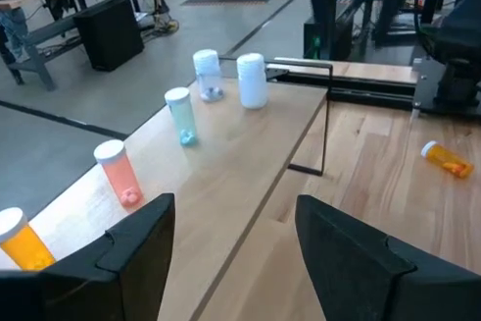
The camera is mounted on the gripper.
Which one's further back, the pink bottle at pixel (111,157) or the white cap at pixel (5,225)? Use a full sentence.
As for the pink bottle at pixel (111,157) and the white cap at pixel (5,225), the farther away is the pink bottle.
For a 4 centimetres opening, is the pink bottle at pixel (111,157) narrow enough? Yes or no?
yes
